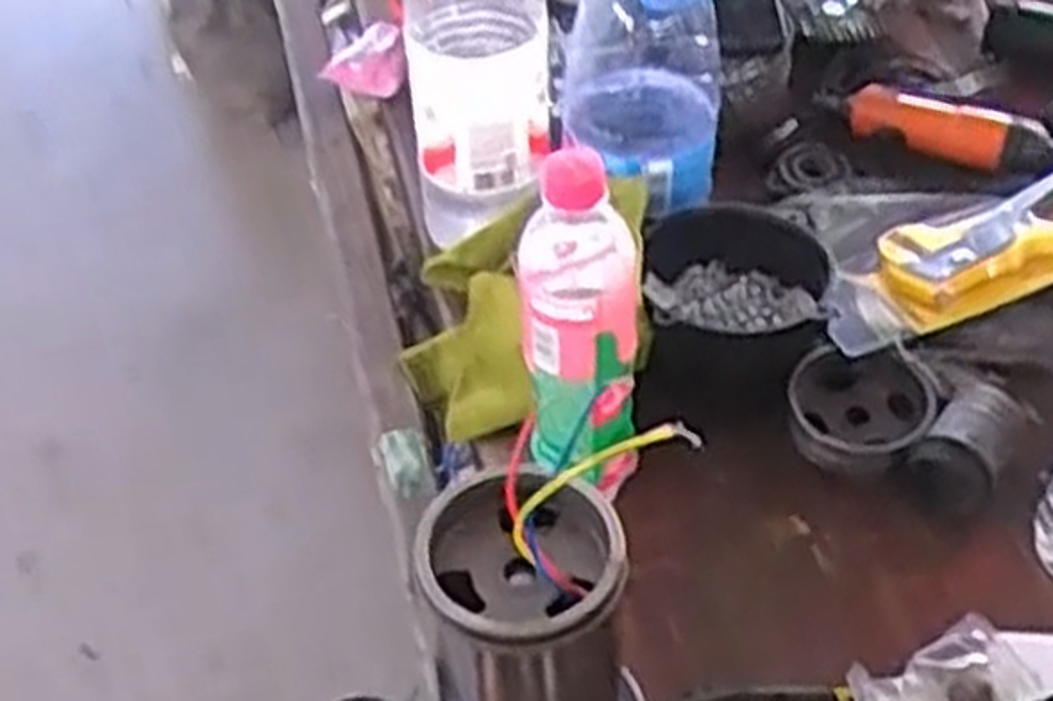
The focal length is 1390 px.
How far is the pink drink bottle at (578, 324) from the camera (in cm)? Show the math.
Endpoints: (587, 147), (587, 482)
Actual size: about 18.2 cm
Apparent size = 482 - 147 = 335 px
Depth = focal length * actual size / apparent size = 1390 * 18.2 / 335 = 75.5 cm
